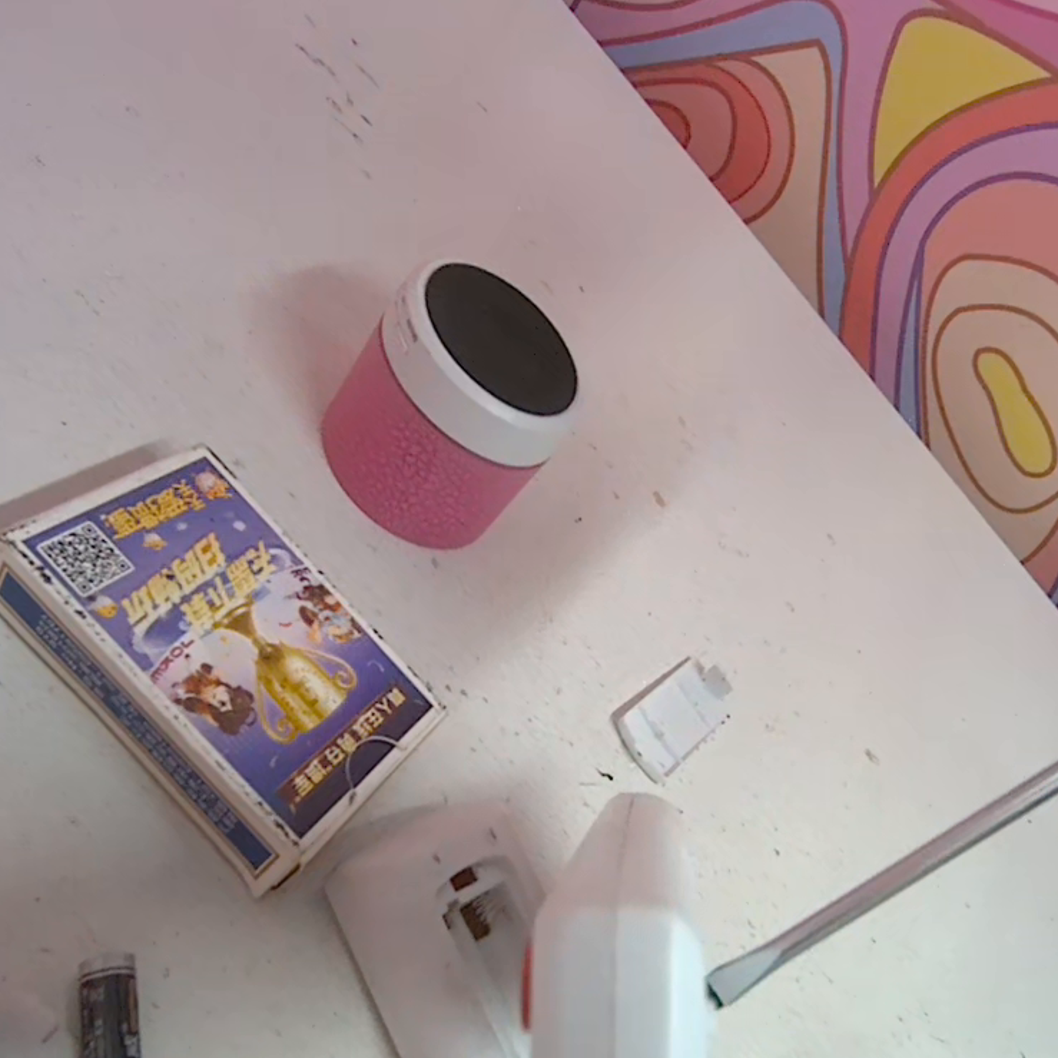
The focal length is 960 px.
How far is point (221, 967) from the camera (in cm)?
20.2
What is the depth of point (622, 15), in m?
0.691
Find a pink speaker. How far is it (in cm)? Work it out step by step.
Location: (453, 404)
Edges: (377, 521), (526, 297)
Size in the image = √((526 − 377)² + (521 − 297)²) = 269 px
Real size ≈ 7.8 cm
Distance = focal length × real size ÷ size in the image = 960 × 7.8 ÷ 269 = 27.8 cm
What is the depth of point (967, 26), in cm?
60.0
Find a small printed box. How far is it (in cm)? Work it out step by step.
Location: (158, 590)
Edges: (76, 500), (355, 807)
Size in the image = √((355 − 76)² + (807 − 500)²) = 415 px
Real size ≈ 8.8 cm
Distance = focal length × real size ÷ size in the image = 960 × 8.8 ÷ 415 = 20.4 cm
